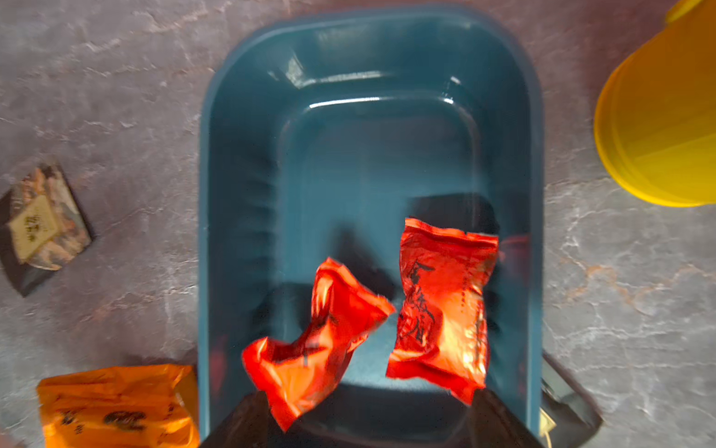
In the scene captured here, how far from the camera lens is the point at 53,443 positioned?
0.228m

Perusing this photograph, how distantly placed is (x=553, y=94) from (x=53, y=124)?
381mm

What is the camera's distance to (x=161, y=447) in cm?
20.9

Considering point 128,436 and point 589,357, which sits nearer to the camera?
point 589,357

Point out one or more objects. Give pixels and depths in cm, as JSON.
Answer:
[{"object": "teal storage box", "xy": [206, 202], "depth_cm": 16.2}, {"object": "yellow cup", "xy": [713, 106], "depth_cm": 11.3}]

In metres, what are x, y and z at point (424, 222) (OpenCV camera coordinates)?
(0.044, -0.001, 0.202)

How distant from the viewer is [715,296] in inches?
6.83

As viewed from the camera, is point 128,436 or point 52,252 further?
point 52,252

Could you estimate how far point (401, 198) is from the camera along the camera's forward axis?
20.5 centimetres

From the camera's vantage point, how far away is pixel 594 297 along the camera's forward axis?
0.609 ft

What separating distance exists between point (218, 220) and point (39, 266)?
21.5cm

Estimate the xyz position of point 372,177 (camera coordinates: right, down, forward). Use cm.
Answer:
(1.0, -2.9, 20.8)

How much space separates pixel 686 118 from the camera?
0.125 m

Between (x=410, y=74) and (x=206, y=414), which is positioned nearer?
(x=206, y=414)

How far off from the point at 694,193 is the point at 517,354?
0.382 feet

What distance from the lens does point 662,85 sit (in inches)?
5.24

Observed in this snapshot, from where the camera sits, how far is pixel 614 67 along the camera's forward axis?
0.185m

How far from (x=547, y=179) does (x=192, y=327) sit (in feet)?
0.883
